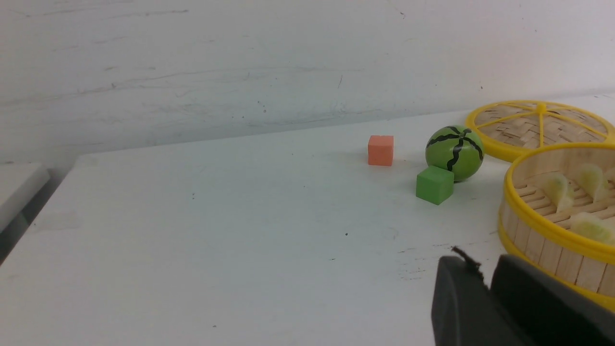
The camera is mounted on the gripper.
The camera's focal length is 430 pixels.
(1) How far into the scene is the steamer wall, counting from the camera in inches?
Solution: 16.1 inches from the camera.
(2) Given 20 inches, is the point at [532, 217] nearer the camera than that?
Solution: Yes
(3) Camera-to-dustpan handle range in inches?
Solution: I don't see the dustpan handle anywhere in the frame.
